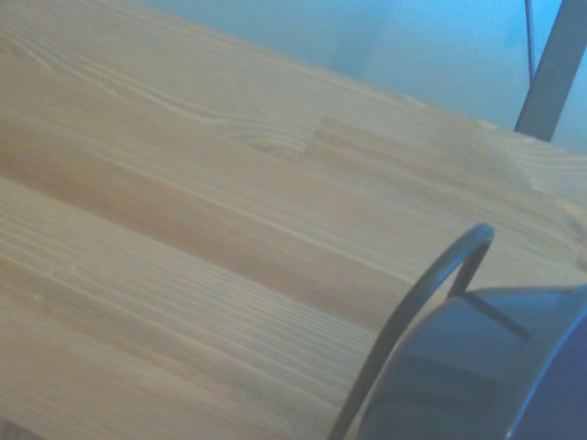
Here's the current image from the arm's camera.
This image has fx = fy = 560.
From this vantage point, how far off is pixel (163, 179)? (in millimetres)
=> 320 millimetres
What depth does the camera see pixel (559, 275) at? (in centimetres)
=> 30.0 centimetres
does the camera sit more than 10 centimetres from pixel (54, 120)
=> yep
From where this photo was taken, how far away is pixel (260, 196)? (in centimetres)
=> 31.8 centimetres
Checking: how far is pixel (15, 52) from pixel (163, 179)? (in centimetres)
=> 15.1 centimetres
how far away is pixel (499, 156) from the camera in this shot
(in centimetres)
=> 34.8 centimetres
